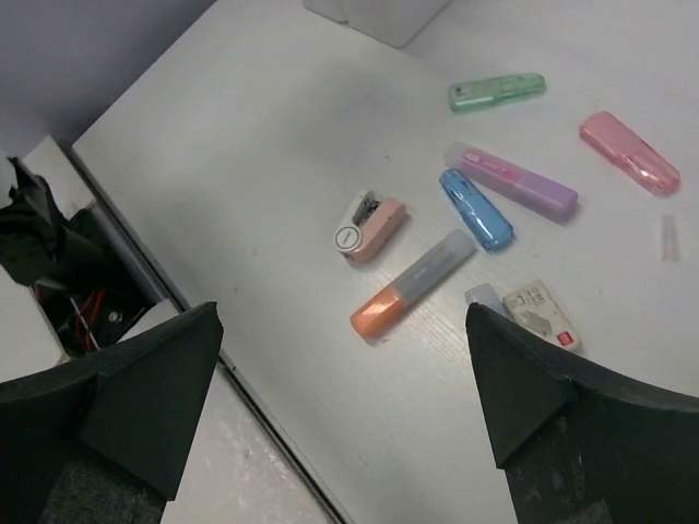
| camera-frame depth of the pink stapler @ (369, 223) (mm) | 365 |
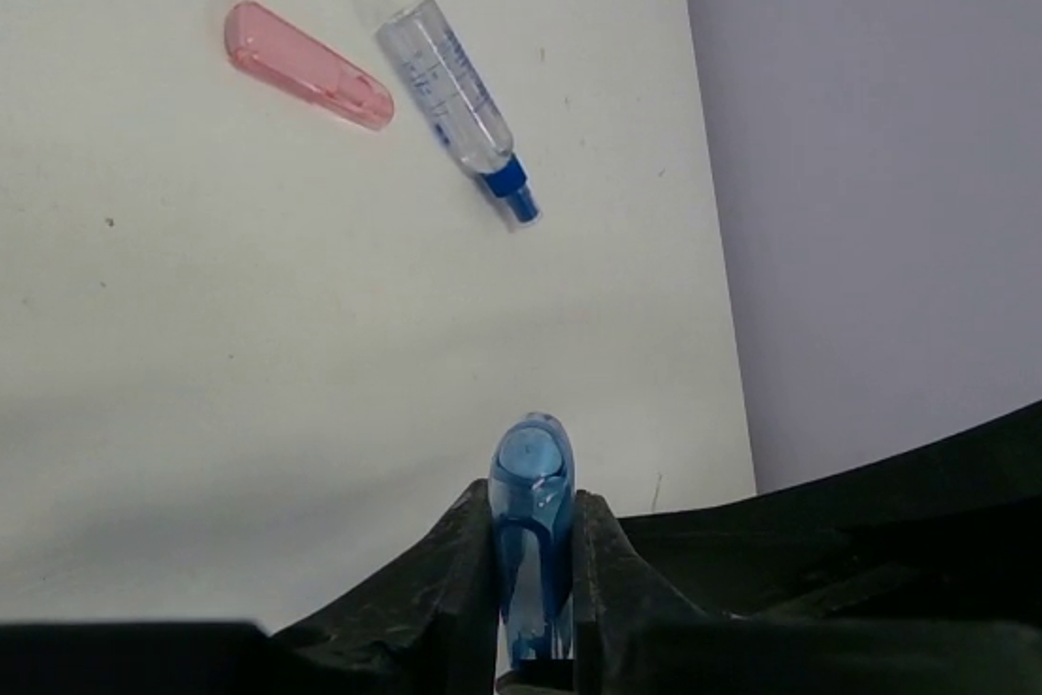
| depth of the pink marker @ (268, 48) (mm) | 305 |
